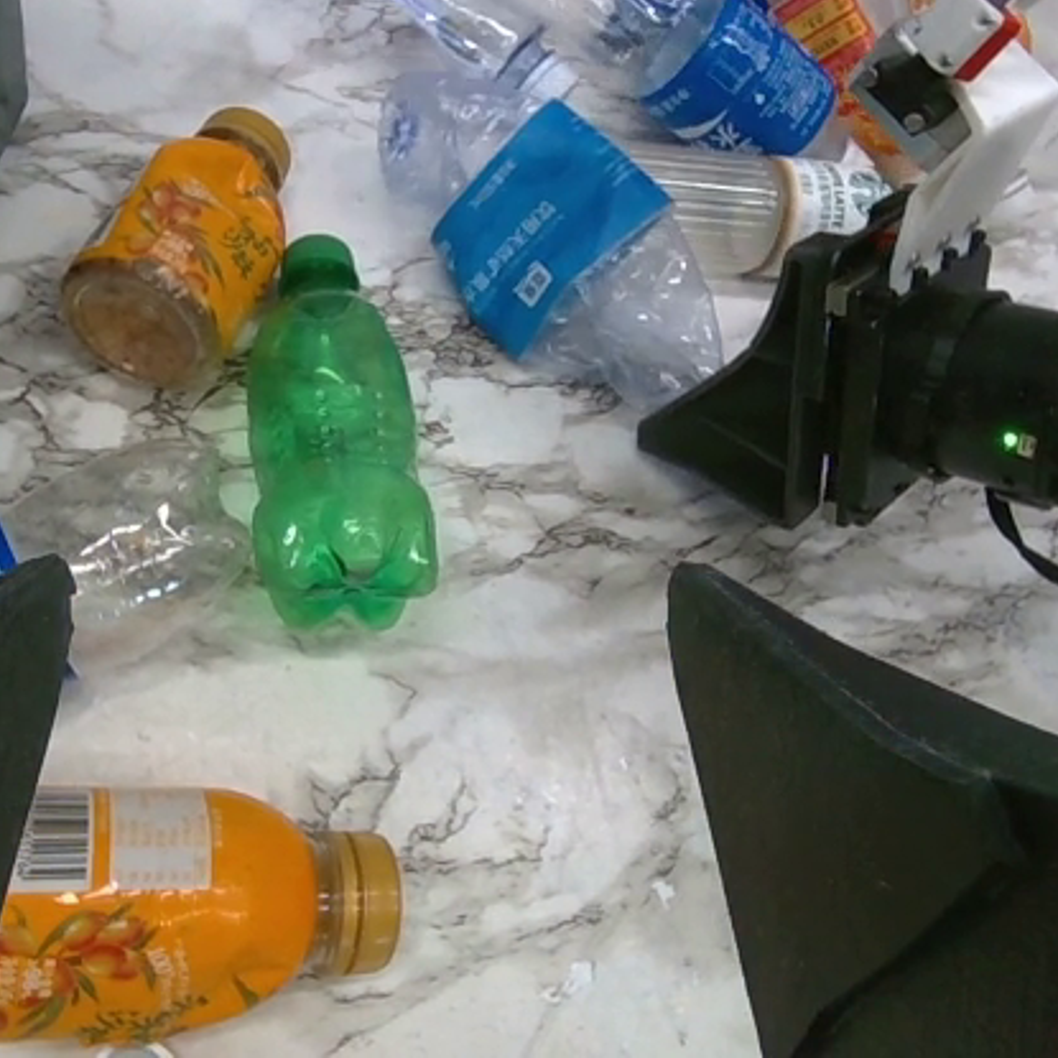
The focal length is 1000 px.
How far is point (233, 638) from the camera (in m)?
0.351
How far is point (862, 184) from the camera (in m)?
0.436
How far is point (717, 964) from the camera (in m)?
0.332
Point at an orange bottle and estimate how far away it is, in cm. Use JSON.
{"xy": [164, 911], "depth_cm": 25.3}
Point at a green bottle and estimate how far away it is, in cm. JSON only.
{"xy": [345, 516], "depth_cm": 30.8}
